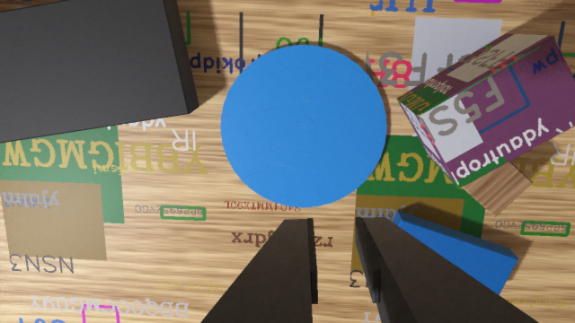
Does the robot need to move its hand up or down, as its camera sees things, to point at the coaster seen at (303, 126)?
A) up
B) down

A) up

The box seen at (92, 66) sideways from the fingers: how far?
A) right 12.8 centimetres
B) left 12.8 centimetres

B) left 12.8 centimetres

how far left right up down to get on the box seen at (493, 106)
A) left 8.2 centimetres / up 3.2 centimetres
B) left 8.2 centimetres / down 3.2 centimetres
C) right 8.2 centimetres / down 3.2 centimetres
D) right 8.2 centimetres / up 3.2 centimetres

D) right 8.2 centimetres / up 3.2 centimetres

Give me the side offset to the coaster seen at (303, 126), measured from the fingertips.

Left 0.9 centimetres.

